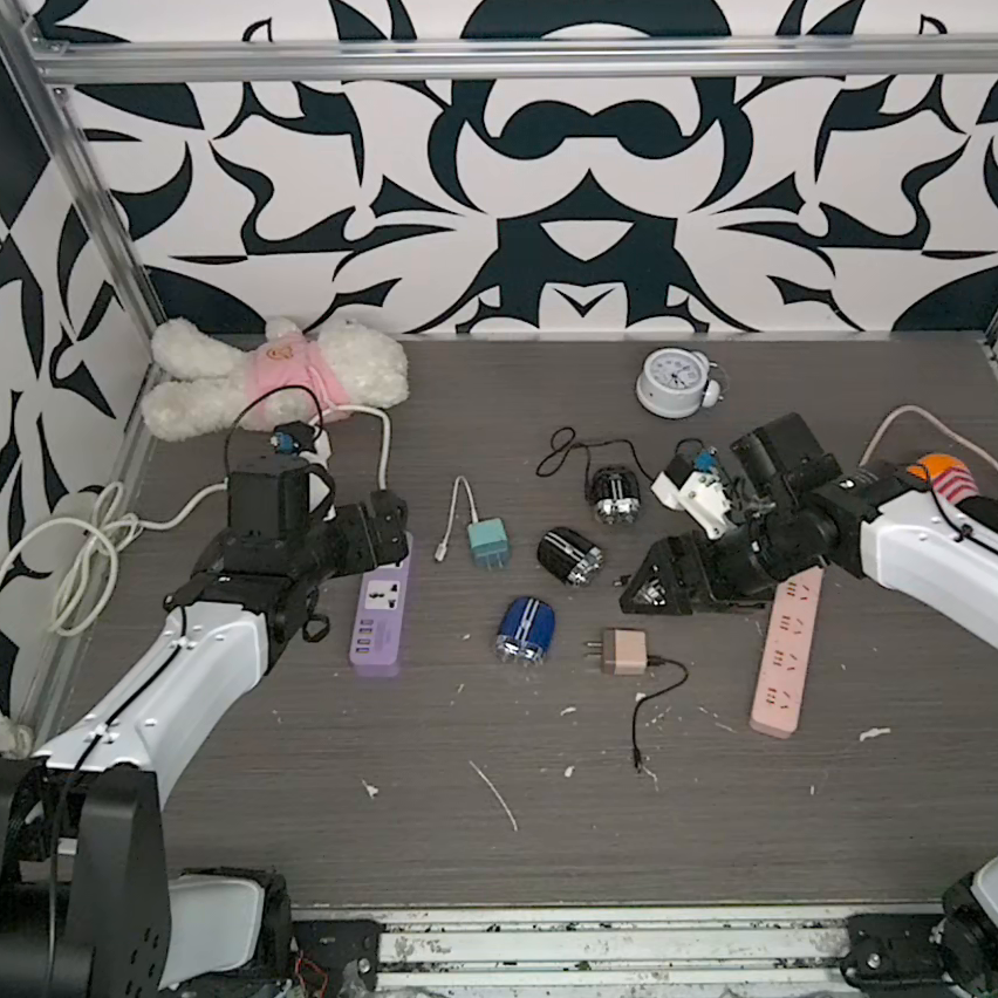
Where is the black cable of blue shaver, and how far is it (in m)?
(655, 658), 0.921 m
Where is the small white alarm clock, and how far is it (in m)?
(672, 383), 1.124 m
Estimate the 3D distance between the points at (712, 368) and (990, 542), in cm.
62.4
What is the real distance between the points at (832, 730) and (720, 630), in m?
0.147
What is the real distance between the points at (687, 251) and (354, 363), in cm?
45.4
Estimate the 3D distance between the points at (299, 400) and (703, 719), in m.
0.568
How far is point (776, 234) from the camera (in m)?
1.151
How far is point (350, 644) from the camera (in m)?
0.910
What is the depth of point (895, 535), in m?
0.596
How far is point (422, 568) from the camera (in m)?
0.993
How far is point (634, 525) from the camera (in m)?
1.023
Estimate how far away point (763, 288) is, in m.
1.210
